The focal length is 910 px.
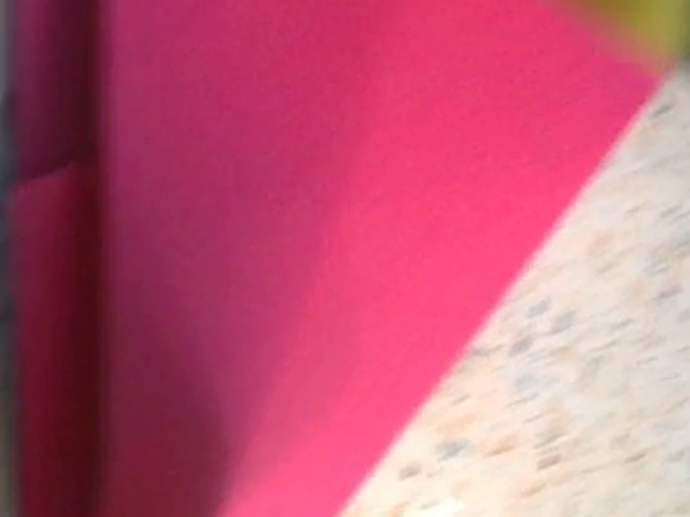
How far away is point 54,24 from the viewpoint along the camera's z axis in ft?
0.241

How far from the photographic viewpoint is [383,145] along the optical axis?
0.341ft

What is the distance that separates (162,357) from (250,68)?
0.030m

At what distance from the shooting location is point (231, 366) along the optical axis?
98mm

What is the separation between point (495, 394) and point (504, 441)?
10 mm

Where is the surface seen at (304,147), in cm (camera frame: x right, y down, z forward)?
(-0.4, -1.2, 9.6)

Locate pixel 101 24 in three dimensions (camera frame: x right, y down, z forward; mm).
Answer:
(-21, -20, 76)

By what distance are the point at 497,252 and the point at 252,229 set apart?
0.042 meters

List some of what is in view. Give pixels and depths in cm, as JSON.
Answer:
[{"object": "paper", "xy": [292, 231], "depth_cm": 9.8}]

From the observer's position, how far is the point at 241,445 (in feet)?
0.336

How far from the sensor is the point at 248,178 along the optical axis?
9.2 cm

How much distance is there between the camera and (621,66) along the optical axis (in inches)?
5.09

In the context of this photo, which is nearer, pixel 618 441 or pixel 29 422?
pixel 29 422

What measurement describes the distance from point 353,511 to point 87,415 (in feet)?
0.153

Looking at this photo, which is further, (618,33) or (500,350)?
(500,350)

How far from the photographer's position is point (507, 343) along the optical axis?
13.4cm

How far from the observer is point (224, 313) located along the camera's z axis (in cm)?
9.5

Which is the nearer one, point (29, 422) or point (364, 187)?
point (29, 422)
